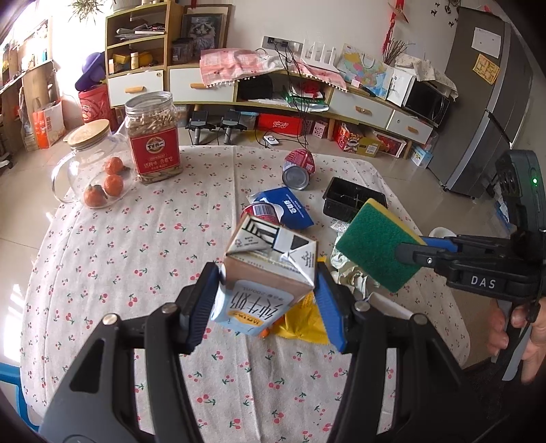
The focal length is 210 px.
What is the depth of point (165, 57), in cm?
77.2
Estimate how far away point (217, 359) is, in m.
0.184
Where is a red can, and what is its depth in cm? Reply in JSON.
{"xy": [262, 210], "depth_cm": 28.1}
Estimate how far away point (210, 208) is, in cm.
32.8
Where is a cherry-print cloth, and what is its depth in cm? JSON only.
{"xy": [126, 259], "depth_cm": 24.2}
